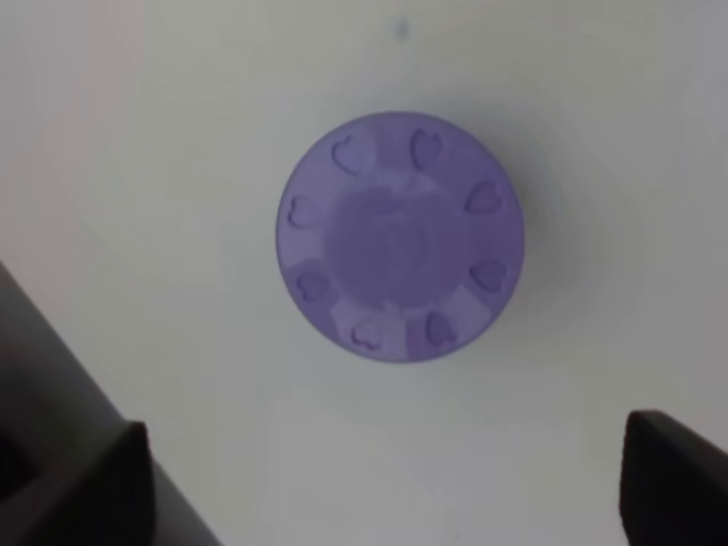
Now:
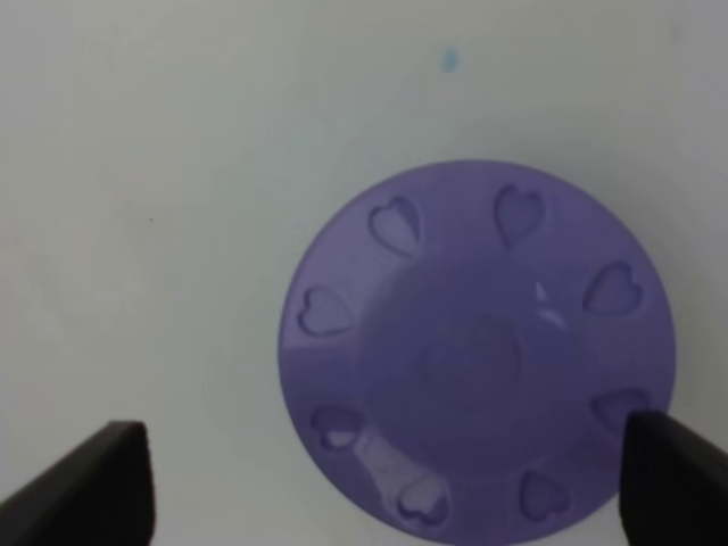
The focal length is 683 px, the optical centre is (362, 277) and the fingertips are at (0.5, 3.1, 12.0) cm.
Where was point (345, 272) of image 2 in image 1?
[317, 186]
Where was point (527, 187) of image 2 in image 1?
[431, 130]
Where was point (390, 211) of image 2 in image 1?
[346, 145]
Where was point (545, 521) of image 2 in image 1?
[442, 345]
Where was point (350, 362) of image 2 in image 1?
[321, 243]
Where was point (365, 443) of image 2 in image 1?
[330, 296]
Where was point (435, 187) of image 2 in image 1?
[373, 129]
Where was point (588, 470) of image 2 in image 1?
[468, 312]
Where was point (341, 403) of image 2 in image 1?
[315, 270]
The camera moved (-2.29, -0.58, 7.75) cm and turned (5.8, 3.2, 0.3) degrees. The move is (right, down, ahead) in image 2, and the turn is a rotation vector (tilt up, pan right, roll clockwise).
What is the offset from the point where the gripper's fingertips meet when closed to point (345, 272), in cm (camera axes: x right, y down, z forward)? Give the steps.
Same point in image 1: (317, 186)
Lens distortion: small
Corrected for the turn = (317, 186) rotated by (-5.8, -3.2, -0.3) degrees = (279, 256)
Shift in x = 279 - 345 = -66 px
Pixels from centre = 279 - 362 = -83 px
Depth = (focal length * move right - pixels from centre * move ahead) / shift = (683 * (-2.29) - (-83) * 7.75) / (-66) = (-1564.07 - (-643.25)) / (-66) = -920.82 / (-66) = 14.0 cm
Right of the camera = (x - centre x) * depth / focal length = (345 - 362) * 14.0 / 683 = -0.3 cm
Down from the camera = (y - centre y) * depth / focal length = (272 - 277) * 14.0 / 683 = -0.1 cm
From the fingertips = (right, down, depth) - fingertips = (-0.3, -0.1, 14.0) - (0.5, 3.1, 12.0) = (-0.8, -3.2, 2.0) cm
Would closing now pinch that exact spot? no
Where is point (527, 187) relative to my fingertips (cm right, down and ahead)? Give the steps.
Same point in image 1: (431, 130)
Lens distortion: small
Corrected for the turn = (431, 130) rotated by (-5.8, -3.2, -0.3) degrees = (391, 201)
Shift in x = 391 - 527 = -136 px
Pixels from centre = 391 - 362 = 29 px
Depth = (focal length * move right - pixels from centre * move ahead) / shift = (683 * (-2.29) - 29 * 7.75) / (-136) = (-1564.07 - 224.75) / (-136) = -1788.82 / (-136) = 13.2 cm
Right of the camera = (x - centre x) * depth / focal length = (527 - 362) * 13.2 / 683 = 3.2 cm
Down from the camera = (y - centre y) * depth / focal length = (187 - 277) * 13.2 / 683 = -1.7 cm
From the fingertips = (right, down, depth) - fingertips = (3.2, -1.7, 13.2) - (0.5, 3.1, 12.0) = (2.7, -4.8, 1.2) cm
Would closing now pinch that exact spot? no
